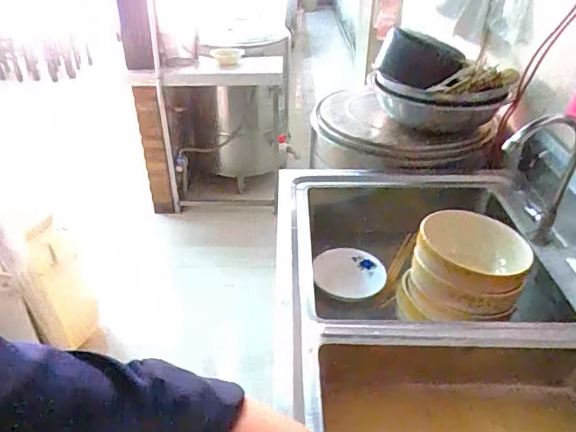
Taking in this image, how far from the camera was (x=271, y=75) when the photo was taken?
249.9 centimetres

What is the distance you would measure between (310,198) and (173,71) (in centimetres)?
106.4

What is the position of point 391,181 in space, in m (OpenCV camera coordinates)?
(0.274, -0.093, 1.279)

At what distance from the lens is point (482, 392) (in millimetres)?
816

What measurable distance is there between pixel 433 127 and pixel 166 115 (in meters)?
1.248

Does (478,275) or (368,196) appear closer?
(478,275)

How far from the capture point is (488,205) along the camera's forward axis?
4.101ft

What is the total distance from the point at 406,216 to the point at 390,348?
57.3 cm

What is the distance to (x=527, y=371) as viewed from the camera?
80.8cm

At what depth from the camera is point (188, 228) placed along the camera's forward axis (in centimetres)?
213.8

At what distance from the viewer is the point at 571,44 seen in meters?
1.094

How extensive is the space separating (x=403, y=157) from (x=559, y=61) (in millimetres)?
411

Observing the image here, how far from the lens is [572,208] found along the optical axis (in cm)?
98.2

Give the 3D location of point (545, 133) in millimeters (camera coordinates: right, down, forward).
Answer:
(593, -191, 1123)

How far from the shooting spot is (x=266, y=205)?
2.545 meters

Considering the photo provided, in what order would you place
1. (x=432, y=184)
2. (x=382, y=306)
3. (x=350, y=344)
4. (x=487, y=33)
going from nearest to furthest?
(x=350, y=344), (x=382, y=306), (x=432, y=184), (x=487, y=33)

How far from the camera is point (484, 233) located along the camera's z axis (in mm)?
939

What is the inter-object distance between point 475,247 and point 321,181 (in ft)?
1.417

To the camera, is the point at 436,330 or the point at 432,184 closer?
the point at 436,330

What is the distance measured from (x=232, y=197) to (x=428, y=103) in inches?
58.94

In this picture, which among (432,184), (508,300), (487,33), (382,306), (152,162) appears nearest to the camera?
(508,300)

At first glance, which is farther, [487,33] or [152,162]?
[152,162]

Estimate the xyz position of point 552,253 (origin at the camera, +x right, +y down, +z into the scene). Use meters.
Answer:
(0.557, 0.080, 1.029)
